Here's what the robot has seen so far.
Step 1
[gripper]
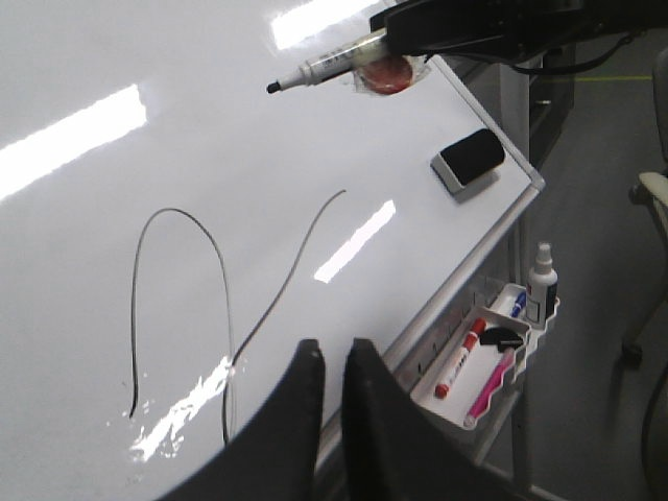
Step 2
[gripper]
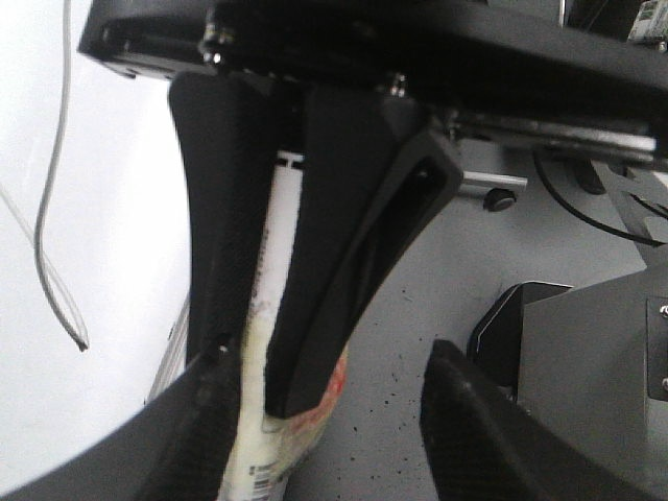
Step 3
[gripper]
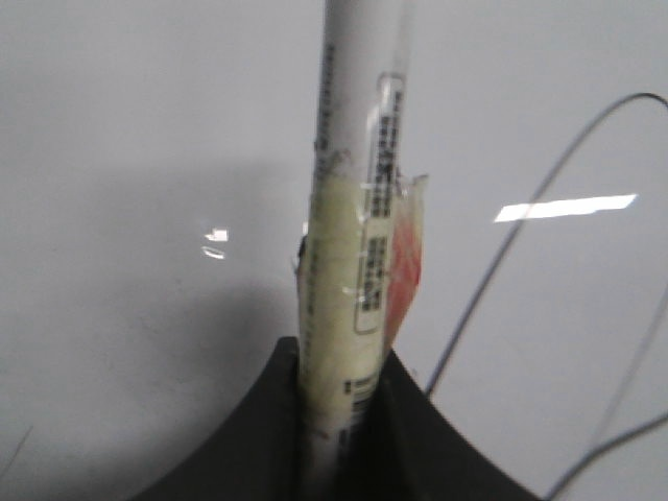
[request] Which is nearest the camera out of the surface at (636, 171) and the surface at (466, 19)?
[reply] The surface at (466, 19)
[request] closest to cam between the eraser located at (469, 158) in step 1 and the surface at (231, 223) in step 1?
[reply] The surface at (231, 223) in step 1
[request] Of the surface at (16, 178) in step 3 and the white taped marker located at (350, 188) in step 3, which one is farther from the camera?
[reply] The surface at (16, 178) in step 3
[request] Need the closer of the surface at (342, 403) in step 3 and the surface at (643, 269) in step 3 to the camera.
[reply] The surface at (342, 403) in step 3
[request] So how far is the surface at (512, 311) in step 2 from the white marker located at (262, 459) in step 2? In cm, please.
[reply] 105.0 centimetres
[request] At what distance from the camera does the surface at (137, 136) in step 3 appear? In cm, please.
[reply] 14.0 centimetres
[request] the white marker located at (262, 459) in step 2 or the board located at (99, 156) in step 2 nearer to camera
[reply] The white marker
